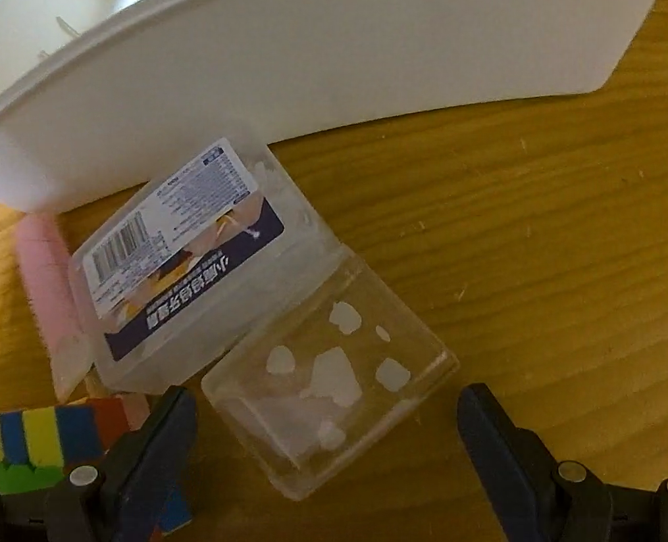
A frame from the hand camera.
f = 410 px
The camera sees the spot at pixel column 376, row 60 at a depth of 11.3 cm.
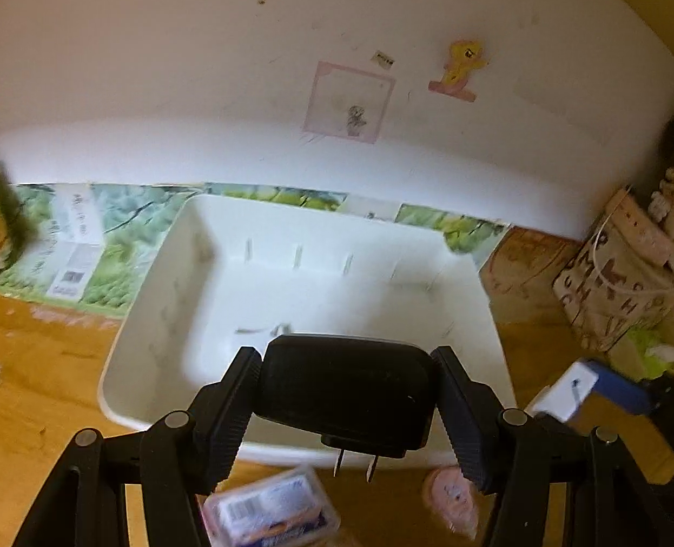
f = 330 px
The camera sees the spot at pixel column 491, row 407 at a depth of 7.9 cm.
